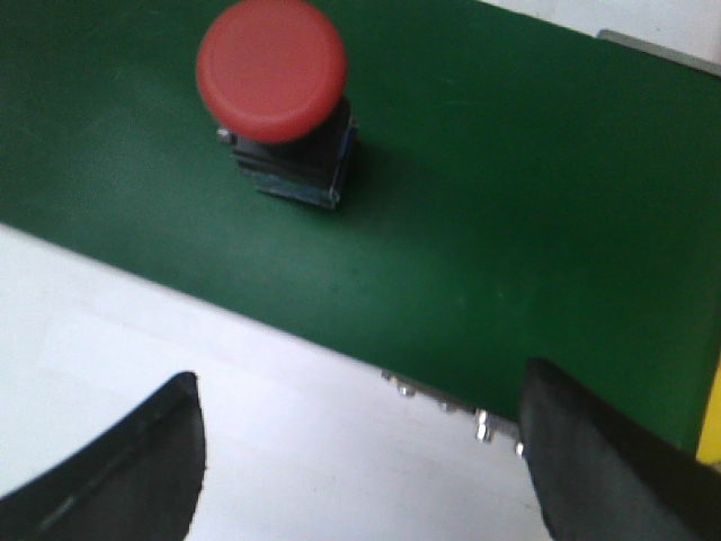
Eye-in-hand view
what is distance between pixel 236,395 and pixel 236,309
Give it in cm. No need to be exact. Looks like 8cm.
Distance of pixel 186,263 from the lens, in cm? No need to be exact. Approximately 21cm.
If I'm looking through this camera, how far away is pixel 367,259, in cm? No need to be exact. It's 21cm away.
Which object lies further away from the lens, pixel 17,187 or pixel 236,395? The more distant is pixel 236,395.
